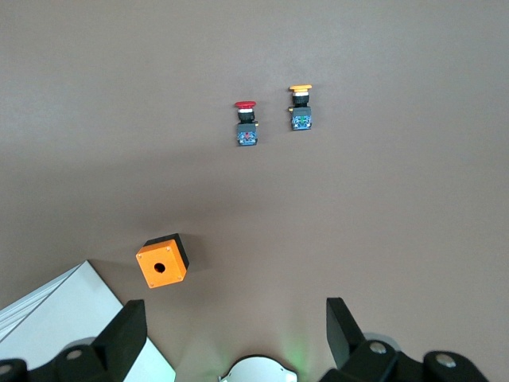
What gripper opening do I need for the orange box?
Maybe 88 millimeters.
what depth is the orange box at
Somewhere near 588 millimeters.
What's the range from the camera to the red cap?
540 millimeters.
